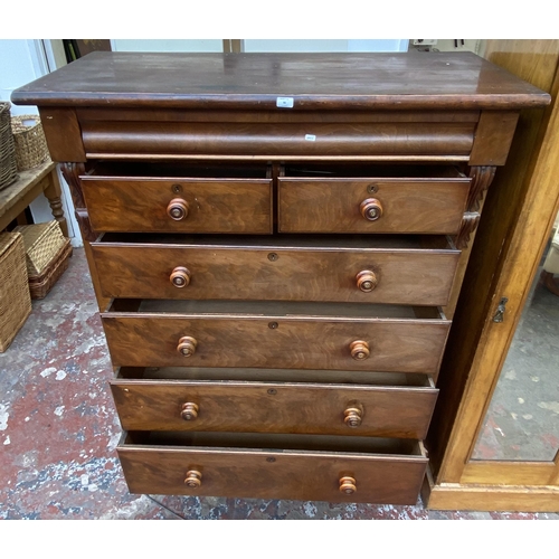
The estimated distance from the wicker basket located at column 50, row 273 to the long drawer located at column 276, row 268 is 2.2 m.
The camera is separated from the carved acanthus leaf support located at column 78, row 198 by 2.0 m.
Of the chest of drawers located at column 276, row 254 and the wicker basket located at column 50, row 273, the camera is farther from the wicker basket.
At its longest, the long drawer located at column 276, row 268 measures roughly 1.0 m.
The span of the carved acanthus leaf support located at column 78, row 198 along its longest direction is 0.2 m.
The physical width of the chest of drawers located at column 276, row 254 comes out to 1.2 m.
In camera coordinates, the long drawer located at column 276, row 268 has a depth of 2.0 m.
